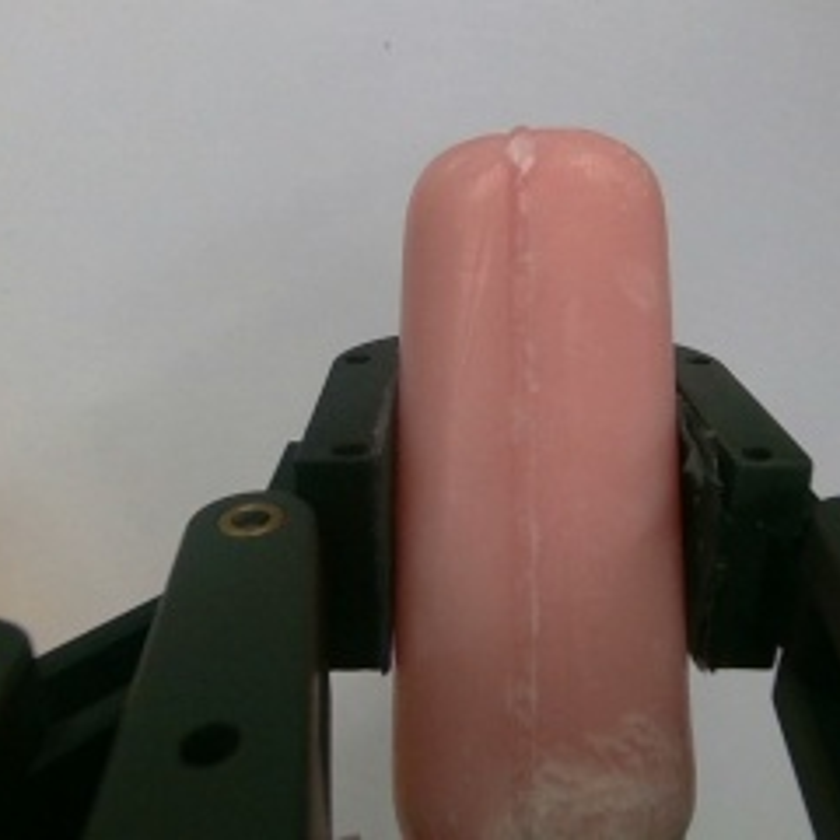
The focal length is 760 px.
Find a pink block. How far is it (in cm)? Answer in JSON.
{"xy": [540, 666], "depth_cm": 7.6}
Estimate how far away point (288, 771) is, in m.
0.050
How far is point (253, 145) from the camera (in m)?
0.269
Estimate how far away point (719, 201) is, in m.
0.272
